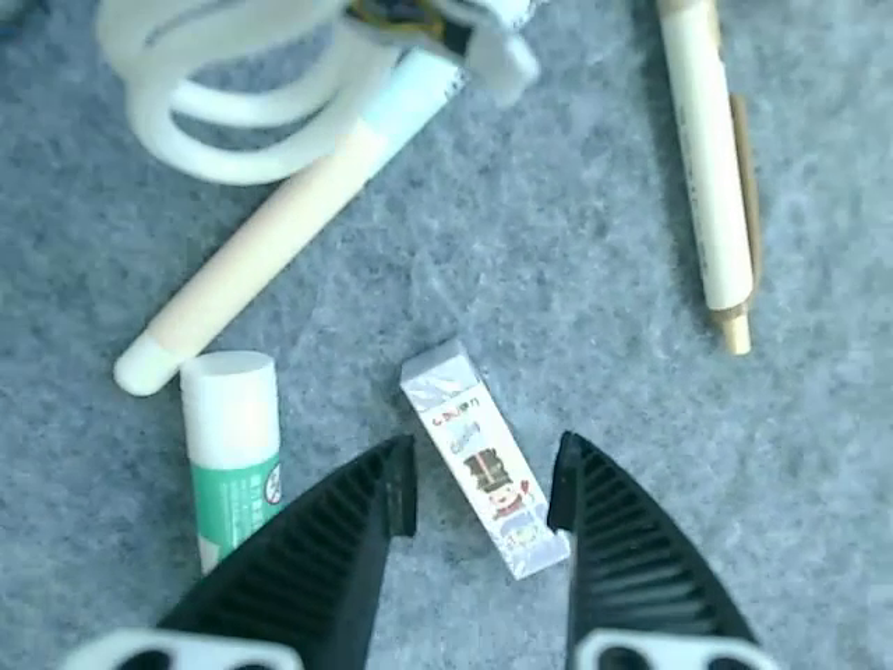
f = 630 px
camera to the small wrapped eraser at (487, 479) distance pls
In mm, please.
147 mm
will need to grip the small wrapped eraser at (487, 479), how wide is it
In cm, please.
1.6 cm
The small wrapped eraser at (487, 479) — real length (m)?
0.061 m
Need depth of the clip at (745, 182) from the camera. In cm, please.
14.2 cm
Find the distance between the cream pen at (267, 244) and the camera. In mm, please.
133 mm
